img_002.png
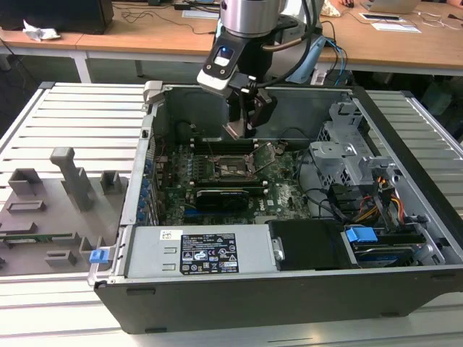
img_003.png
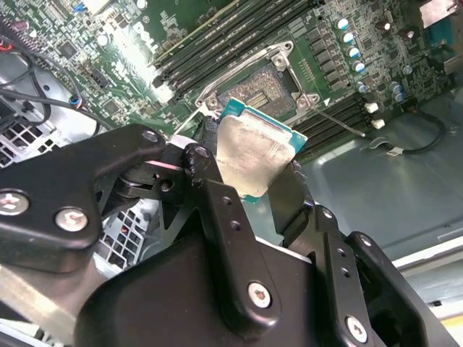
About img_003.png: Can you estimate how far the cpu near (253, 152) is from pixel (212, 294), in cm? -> I get 9.2 centimeters.
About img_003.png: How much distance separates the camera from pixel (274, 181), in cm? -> 15.7 centimeters, roughly.
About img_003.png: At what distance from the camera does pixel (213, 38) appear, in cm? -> Around 23.9 centimeters.
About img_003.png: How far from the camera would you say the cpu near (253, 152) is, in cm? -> It's roughly 14.7 centimeters from the lens.
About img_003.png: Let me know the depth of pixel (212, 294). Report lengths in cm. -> About 6.4 centimeters from the camera.
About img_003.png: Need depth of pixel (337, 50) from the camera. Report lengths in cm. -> The camera is 24.6 centimeters from pixel (337, 50).
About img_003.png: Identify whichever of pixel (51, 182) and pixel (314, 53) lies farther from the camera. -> Pixel (314, 53) is the more distant one.
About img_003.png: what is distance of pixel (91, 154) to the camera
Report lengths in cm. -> The depth is 8.1 centimeters.
